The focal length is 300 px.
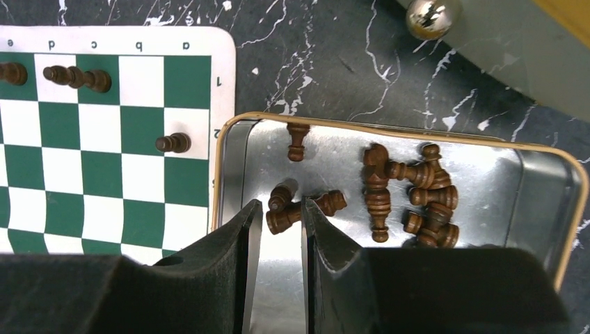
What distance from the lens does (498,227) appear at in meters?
0.20

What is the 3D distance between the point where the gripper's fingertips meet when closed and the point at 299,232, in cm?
7.7

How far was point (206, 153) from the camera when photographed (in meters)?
0.22

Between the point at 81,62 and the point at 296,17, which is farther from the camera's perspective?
the point at 81,62

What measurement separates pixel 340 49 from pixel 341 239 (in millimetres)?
149

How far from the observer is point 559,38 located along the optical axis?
0.10 m

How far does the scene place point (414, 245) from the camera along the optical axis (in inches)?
8.16

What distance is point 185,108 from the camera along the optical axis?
0.726ft

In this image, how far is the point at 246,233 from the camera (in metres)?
0.10

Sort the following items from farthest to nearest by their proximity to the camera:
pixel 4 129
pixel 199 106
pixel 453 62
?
pixel 4 129 → pixel 199 106 → pixel 453 62

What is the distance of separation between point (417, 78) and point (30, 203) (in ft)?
1.07

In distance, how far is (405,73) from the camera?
0.20 m

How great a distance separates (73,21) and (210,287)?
0.861ft

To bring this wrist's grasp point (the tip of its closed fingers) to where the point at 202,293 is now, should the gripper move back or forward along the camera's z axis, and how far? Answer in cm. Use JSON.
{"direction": "back", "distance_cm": 9.3}

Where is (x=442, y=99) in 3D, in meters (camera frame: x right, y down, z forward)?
(0.095, -0.046, 0.194)

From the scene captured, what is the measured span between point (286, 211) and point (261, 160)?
0.04 m

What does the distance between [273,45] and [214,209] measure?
11.7 cm

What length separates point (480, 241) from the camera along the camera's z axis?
7.89 inches

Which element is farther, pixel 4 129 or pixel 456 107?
pixel 4 129

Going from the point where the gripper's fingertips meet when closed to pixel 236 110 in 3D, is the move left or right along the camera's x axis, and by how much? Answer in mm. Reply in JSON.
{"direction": "left", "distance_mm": 35}

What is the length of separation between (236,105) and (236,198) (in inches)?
2.62

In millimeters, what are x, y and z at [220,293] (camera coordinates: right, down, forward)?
(-17, 28, 69)

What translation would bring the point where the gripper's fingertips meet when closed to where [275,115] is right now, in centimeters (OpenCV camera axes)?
(-0.3, -4.6, 0.8)

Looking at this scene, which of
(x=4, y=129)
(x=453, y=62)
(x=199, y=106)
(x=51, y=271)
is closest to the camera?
(x=51, y=271)

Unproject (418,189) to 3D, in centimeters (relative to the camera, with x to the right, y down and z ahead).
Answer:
(7.7, 1.2, 19.0)

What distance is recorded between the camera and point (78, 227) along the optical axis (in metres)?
0.25
